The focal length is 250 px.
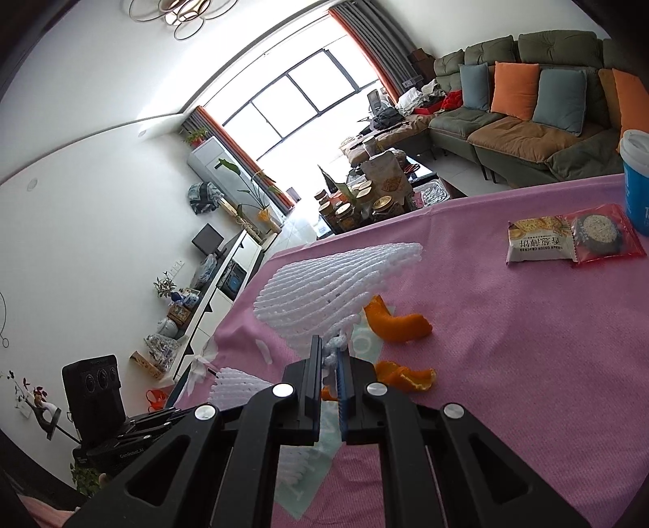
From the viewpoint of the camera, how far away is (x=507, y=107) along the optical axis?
0.88 meters

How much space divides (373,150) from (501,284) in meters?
1.59

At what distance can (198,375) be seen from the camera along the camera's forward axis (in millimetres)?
319

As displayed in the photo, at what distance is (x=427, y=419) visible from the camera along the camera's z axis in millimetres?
65

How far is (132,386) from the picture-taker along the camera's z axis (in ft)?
4.14

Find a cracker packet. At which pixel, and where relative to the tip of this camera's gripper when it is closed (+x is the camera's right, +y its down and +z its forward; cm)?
(540, 240), offset (15.0, -6.6, -0.2)

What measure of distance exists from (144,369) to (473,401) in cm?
199.5

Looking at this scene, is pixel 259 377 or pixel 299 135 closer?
pixel 259 377

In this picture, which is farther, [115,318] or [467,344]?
[115,318]

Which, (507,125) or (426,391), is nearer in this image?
(426,391)

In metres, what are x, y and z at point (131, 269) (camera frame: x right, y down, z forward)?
(-1.675, -0.102, 1.649)

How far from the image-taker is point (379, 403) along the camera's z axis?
72 millimetres

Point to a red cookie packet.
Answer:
(604, 236)

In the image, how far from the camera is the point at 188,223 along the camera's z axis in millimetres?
2472

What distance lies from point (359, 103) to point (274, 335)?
4.61 m

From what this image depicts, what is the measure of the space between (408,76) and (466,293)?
3353mm

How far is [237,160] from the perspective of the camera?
303.1cm

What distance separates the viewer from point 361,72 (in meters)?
3.17

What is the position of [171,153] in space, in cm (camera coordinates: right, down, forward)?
(-210.0, -172.4, 256.6)
